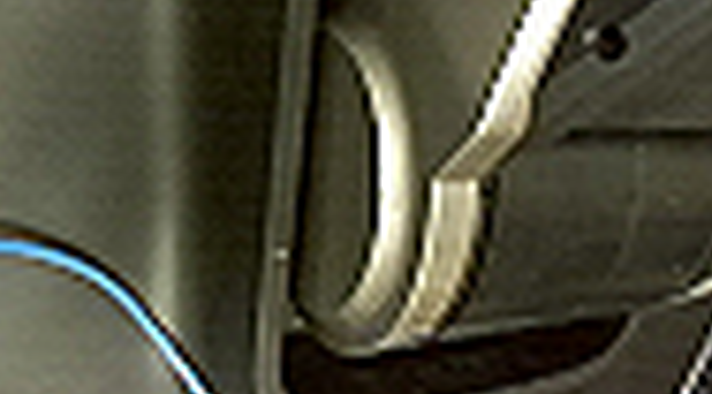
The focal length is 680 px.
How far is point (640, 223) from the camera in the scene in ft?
0.763

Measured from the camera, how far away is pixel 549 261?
218mm

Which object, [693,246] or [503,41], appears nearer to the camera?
[503,41]

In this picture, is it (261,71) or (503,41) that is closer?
(503,41)

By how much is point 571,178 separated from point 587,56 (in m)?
0.058

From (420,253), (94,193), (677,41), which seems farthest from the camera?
(94,193)

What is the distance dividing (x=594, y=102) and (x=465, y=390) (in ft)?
0.571

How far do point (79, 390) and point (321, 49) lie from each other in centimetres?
14.9

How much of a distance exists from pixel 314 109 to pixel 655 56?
10.9cm

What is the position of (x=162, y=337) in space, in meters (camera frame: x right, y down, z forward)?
(-0.072, 0.052, 0.248)

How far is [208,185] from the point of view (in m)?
0.245

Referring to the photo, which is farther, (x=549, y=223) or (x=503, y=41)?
(x=549, y=223)

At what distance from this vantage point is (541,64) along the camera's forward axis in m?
0.172

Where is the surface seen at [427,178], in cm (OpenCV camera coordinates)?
(2.0, -0.5, 19.3)

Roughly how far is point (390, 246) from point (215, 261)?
0.078 meters

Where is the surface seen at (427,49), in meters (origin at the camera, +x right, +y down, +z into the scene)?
(0.020, -0.042, 0.192)

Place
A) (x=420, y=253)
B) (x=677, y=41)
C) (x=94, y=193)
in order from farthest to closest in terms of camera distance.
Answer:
(x=94, y=193), (x=420, y=253), (x=677, y=41)

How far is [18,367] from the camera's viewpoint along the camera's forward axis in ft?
0.750

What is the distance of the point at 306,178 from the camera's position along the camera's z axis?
23.7cm

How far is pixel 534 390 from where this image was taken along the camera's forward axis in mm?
321

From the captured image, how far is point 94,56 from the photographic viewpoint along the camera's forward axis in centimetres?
22.9

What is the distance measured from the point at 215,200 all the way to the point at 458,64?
4.17 inches

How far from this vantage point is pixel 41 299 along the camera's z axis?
23.0 centimetres
